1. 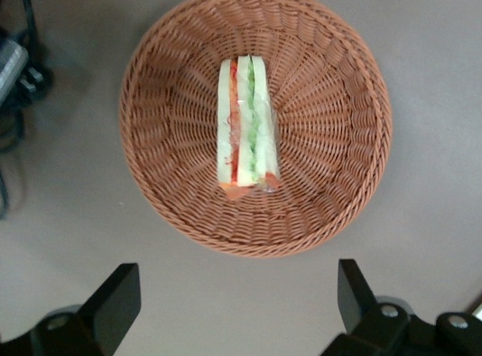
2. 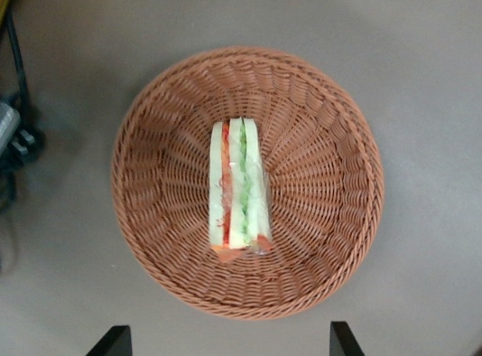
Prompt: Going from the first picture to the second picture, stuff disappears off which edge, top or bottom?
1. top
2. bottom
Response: 2

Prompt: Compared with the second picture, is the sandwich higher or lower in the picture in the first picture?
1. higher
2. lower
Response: 1

